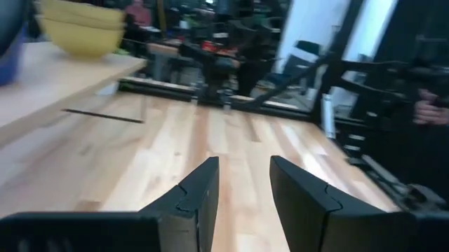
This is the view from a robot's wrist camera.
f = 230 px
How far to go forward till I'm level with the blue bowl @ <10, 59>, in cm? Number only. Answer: 12.7
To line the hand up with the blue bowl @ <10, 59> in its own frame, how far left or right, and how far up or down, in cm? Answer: 21.7 left, 4.4 up
